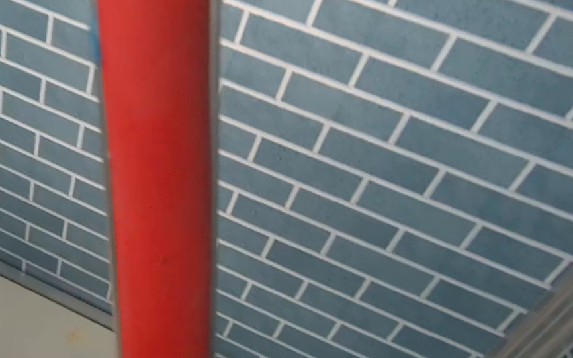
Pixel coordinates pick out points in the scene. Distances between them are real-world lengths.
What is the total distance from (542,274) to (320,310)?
239 mm

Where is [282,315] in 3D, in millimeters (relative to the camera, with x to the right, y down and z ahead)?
(-14, 172, 659)

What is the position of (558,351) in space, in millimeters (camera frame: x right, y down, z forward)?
(278, 168, 613)

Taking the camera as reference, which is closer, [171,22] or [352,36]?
[171,22]

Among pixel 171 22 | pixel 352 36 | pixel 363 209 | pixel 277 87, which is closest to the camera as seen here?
pixel 171 22

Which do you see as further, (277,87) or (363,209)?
(363,209)

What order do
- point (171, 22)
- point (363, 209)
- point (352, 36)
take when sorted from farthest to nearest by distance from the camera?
point (363, 209)
point (352, 36)
point (171, 22)

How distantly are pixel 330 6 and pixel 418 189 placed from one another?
20.9cm

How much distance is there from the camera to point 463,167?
53.0 centimetres

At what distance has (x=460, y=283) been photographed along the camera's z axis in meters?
0.597

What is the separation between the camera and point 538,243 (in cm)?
56.2

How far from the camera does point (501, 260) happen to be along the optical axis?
0.577 m

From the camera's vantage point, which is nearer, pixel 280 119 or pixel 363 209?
pixel 280 119

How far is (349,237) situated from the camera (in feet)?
1.925

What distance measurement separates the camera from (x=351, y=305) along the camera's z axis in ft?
2.079

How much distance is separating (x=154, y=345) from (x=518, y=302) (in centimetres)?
60.7

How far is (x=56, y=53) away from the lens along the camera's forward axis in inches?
20.18

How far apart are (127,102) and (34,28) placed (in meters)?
0.565

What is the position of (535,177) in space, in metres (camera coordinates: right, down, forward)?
(0.230, -0.007, 0.527)

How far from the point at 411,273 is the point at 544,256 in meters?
0.125

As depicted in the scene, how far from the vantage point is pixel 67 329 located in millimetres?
656

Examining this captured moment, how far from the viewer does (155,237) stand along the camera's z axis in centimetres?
5.8

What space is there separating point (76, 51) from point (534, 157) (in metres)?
0.506
